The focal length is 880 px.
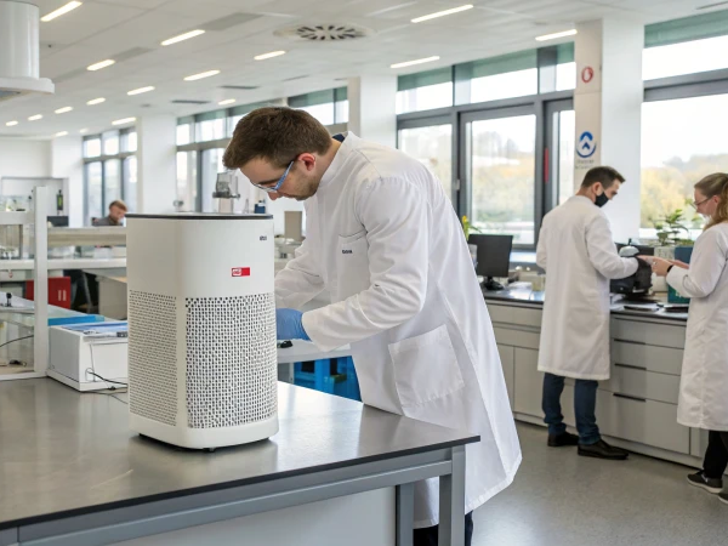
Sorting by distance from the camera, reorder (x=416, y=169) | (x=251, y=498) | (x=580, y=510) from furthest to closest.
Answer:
(x=580, y=510)
(x=416, y=169)
(x=251, y=498)

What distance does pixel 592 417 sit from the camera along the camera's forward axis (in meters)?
4.56

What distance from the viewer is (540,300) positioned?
512 cm

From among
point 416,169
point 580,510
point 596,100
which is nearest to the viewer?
point 416,169

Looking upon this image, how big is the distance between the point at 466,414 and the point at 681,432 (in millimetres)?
2654

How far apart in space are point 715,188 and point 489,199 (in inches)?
183

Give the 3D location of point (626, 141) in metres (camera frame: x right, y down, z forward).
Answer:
(1.93, -0.97, 6.40)

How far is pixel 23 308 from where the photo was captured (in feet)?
8.81

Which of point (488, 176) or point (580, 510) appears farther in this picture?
point (488, 176)

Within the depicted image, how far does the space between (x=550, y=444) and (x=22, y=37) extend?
350 cm

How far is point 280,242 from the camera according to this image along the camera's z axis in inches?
268

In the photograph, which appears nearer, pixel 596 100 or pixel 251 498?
pixel 251 498

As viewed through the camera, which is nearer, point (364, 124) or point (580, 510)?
point (580, 510)

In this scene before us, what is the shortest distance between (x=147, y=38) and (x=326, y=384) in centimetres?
433

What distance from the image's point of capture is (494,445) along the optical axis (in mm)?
2030

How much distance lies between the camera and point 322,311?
6.06ft

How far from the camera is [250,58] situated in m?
8.39

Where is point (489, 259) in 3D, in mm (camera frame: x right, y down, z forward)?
(858, -95, 5957)

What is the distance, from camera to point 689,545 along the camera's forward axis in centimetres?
333

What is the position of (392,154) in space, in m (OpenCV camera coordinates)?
(0.06, -0.26, 1.93)

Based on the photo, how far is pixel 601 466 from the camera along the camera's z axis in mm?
4380

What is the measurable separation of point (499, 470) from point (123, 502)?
3.11 feet

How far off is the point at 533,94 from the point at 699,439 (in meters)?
4.35
